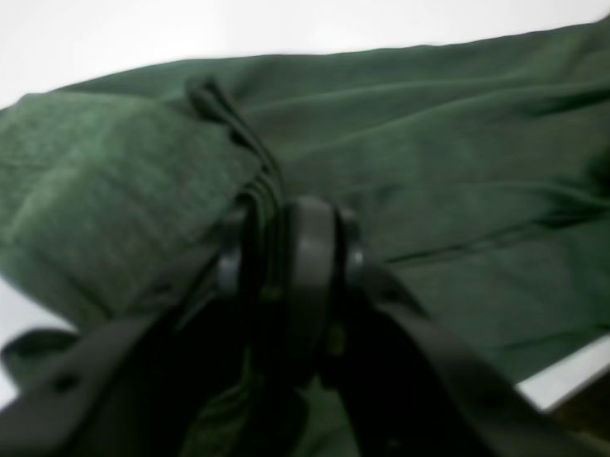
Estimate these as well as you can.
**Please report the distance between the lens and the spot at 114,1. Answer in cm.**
Looks like 18.7 centimeters.

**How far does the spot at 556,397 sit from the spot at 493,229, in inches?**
Just about 3.9 inches.

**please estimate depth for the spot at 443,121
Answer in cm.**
Its depth is about 22.2 centimeters.

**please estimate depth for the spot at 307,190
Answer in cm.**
Roughly 19.1 centimeters from the viewpoint.

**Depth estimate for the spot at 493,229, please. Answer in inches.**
The camera is 8.9 inches from the spot at 493,229.

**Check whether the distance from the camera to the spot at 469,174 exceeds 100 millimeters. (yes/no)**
Yes

